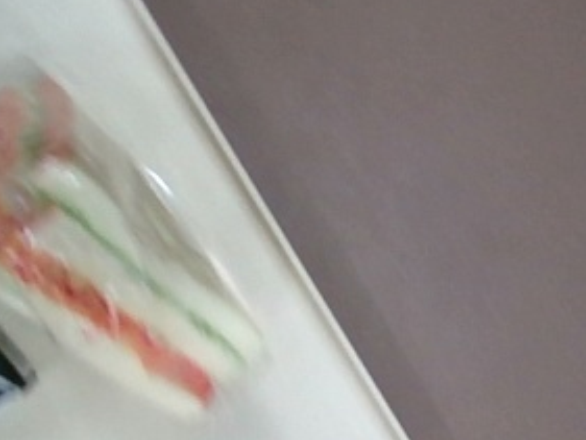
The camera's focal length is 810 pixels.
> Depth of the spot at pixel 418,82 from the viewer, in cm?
Roughly 35.1 cm from the viewpoint.
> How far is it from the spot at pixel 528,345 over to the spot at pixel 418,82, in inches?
Around 5.1 in.
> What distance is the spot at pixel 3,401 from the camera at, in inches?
Maybe 12.2 in.
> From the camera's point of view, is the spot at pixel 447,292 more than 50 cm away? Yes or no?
No.
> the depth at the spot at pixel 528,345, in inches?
It's roughly 14.4 in from the lens.
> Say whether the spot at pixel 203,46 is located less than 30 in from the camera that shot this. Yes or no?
Yes.
